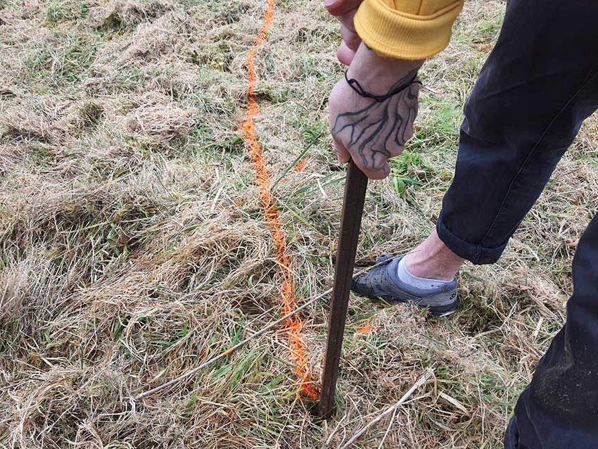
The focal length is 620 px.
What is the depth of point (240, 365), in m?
1.279
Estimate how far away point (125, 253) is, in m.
1.520
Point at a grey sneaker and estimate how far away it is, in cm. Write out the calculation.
Position in the image: (402, 291)
Opposite edges: (354, 276), (456, 303)
Apparent size = √((456 - 354)² + (303 - 276)²) = 106 px
Actual size ≈ 23.8 cm
Depth = focal length · actual size / apparent size = 620 · 23.8 / 106 = 139.2 cm
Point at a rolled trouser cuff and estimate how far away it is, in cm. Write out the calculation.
Position in the image: (468, 247)
Opposite edges: (436, 231), (497, 260)
Apparent size = √((497 - 436)² + (260 - 231)²) = 68 px
Actual size ≈ 13.3 cm
Depth = focal length · actual size / apparent size = 620 · 13.3 / 68 = 121.3 cm
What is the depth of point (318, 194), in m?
1.643
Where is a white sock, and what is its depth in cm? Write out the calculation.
Position in the image: (416, 279)
Opposite edges: (397, 270), (440, 286)
Apparent size = √((440 - 397)² + (286 - 270)²) = 46 px
Actual size ≈ 10.1 cm
Depth = focal length · actual size / apparent size = 620 · 10.1 / 46 = 136.1 cm
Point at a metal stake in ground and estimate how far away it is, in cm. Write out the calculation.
Position in the image: (342, 283)
Opposite edges: (325, 416), (357, 167)
Apparent size = √((357 - 325)² + (416 - 167)²) = 251 px
Actual size ≈ 38.8 cm
Depth = focal length · actual size / apparent size = 620 · 38.8 / 251 = 95.8 cm
